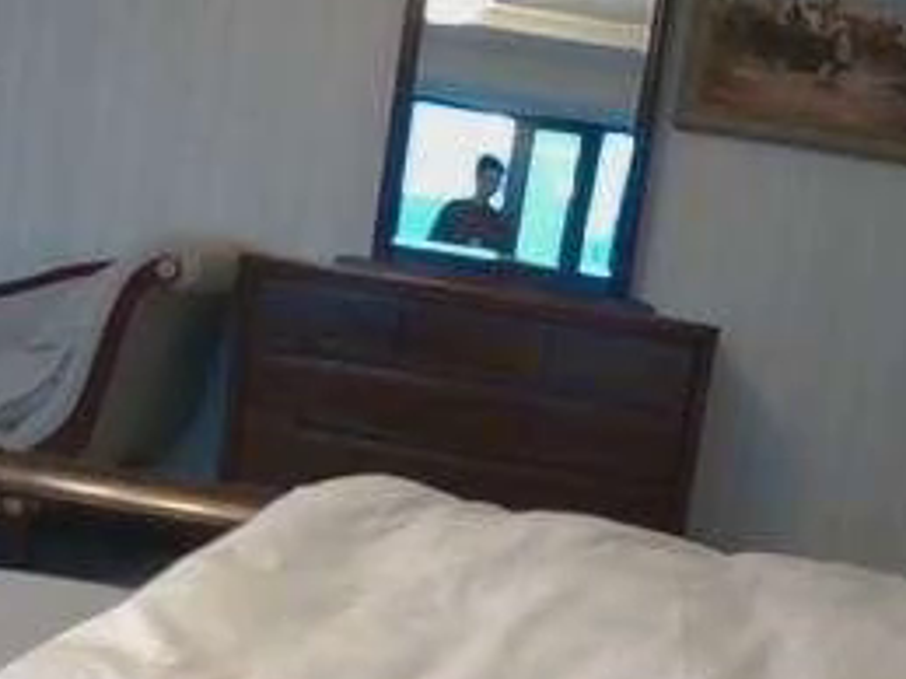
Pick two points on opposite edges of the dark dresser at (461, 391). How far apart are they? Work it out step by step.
True size ≈ 114.3 cm
Edge pixels: (231, 366), (700, 418)
Size in the image = √((700 − 231)² + (418 − 366)²) = 472 px
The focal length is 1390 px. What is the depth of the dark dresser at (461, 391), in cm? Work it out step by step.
Depth = focal length × true size / size in the image = 1390 × 114.3 / 472 = 336.6 cm
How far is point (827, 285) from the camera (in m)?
3.763
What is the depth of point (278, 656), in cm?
104.7
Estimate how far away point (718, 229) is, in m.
3.753
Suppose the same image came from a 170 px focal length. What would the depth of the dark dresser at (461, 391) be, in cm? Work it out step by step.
Depth = focal length × true size / size in the image = 170 × 114.3 / 472 = 41.2 cm
